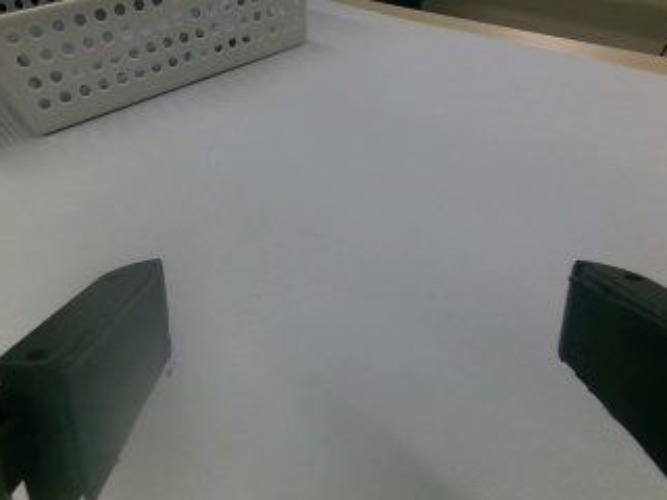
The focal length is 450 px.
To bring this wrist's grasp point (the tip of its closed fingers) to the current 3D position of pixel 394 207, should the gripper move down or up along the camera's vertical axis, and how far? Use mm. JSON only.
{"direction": "up", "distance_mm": 30}

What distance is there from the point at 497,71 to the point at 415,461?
33.2 centimetres

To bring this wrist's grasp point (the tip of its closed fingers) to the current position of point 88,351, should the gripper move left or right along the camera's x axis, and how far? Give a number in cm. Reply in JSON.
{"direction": "left", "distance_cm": 4.0}

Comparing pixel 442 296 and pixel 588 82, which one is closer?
pixel 442 296

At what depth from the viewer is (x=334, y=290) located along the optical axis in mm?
204

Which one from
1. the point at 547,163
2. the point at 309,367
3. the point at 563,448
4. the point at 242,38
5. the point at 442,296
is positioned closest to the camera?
the point at 563,448

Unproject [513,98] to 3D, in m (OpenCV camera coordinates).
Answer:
(0.133, -0.112, 0.337)

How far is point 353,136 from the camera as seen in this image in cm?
30.8

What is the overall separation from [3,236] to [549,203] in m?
0.301

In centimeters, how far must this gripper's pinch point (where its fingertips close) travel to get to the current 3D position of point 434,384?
7.7

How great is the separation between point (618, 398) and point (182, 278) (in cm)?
18.2

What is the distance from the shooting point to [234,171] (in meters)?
0.282

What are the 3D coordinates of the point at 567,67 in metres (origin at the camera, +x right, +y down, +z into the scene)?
(0.192, -0.149, 0.373)

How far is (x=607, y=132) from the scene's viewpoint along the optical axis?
294 mm

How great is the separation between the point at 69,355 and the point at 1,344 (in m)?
0.173

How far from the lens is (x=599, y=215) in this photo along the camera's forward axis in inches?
9.21

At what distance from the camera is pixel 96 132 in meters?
0.335

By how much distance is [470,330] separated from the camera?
0.185 m

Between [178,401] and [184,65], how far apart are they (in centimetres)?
30.6

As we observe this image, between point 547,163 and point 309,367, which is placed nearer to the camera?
point 309,367

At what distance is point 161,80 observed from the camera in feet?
1.217

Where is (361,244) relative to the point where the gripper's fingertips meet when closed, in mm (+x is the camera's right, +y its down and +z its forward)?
(8, -9, 114)

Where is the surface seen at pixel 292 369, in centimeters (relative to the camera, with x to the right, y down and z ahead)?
(-1.6, 4.6, 17.5)

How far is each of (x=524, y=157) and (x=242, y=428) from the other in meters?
0.225

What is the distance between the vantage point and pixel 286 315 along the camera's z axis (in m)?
0.196

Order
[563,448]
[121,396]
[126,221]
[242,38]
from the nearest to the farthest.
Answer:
[121,396], [563,448], [126,221], [242,38]

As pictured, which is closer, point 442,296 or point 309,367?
point 309,367
